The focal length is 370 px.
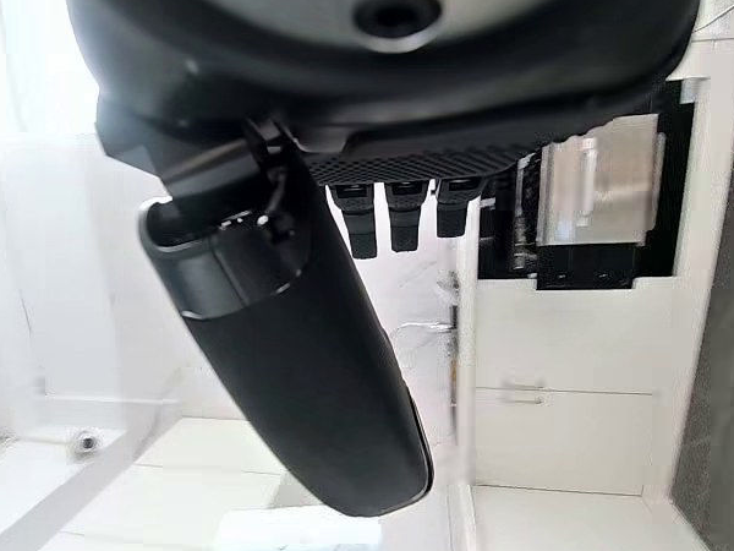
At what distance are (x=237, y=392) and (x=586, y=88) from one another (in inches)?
2.97

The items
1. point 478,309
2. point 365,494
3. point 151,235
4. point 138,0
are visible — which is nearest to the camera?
point 138,0

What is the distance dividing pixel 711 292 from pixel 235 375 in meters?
1.445

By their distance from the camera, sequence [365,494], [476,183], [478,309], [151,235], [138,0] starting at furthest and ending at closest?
[478,309] → [476,183] → [365,494] → [151,235] → [138,0]

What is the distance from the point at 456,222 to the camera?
164 mm

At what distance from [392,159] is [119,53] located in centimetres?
4.7

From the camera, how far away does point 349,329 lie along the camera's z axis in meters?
0.071

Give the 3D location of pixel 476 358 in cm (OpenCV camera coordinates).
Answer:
(35.9, 27.1, 121.5)

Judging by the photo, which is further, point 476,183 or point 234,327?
point 476,183

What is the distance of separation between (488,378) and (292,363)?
4.170ft

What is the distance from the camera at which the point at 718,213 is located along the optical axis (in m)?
1.038

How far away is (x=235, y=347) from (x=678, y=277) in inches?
54.18

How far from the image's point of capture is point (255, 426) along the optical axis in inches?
3.02

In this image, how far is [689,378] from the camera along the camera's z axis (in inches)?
45.01

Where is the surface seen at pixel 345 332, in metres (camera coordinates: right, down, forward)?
(-0.004, 0.011, 0.070)

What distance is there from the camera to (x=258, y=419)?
74 mm

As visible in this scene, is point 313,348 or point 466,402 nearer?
point 313,348

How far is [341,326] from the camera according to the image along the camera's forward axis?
0.228ft

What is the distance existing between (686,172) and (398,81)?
1328 mm

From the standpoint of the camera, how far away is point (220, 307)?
0.061 metres

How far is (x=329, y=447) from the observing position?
0.080 meters

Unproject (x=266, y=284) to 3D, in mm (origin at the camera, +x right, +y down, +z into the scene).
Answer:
(-17, 1, 60)

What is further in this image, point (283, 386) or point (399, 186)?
point (399, 186)
